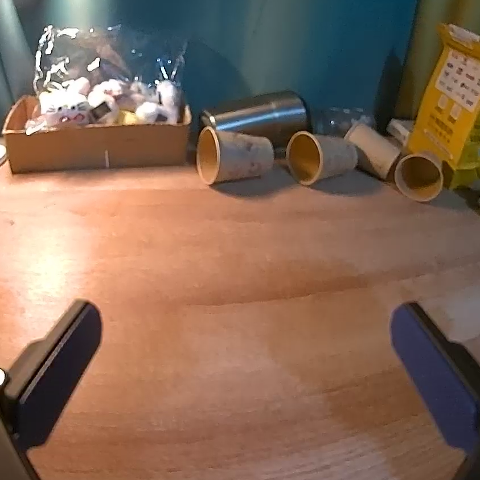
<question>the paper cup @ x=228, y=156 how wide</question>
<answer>The paper cup @ x=228, y=156: about 61 millimetres.</answer>
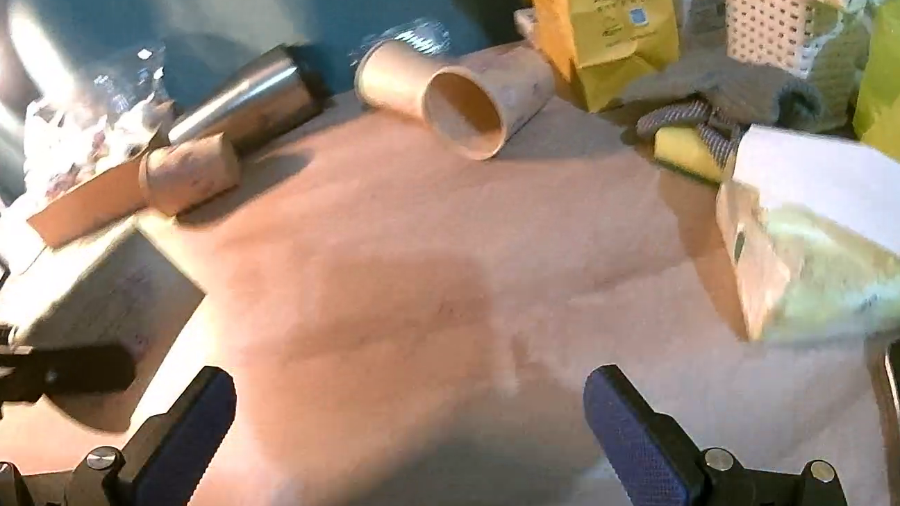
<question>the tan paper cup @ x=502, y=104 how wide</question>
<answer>The tan paper cup @ x=502, y=104: about 63 millimetres.</answer>
